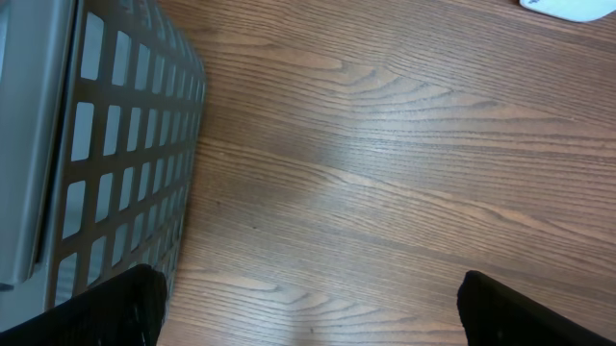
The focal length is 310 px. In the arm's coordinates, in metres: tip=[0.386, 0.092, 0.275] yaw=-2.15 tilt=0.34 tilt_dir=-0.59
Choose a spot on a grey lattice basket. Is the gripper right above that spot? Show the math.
Grey lattice basket: pixel (133, 85)
Where the gripper would land: (307, 174)
Error right in the picture ≈ -0.096 m
Error up in the picture ≈ 0.072 m
Picture right, in the arm's axes = (cos(yaw), sin(yaw)) = (cos(-2.15), sin(-2.15)) = (-0.547, -0.837)
Picture up, in the arm's axes = (-sin(yaw), cos(yaw)) = (0.837, -0.547)
Move = error right * picture right + error up * picture up = -0.096 * (-0.547, -0.837) + 0.072 * (0.837, -0.547) = (0.113, 0.041) m
Goal = tip + move = (0.386, 0.092) + (0.113, 0.041) = (0.499, 0.133) m
Distance to move = sqrt(0.113^2 + 0.041^2) = 0.120 m
Lined up (within 0.02 m)? 0.120 >= 0.02, so no
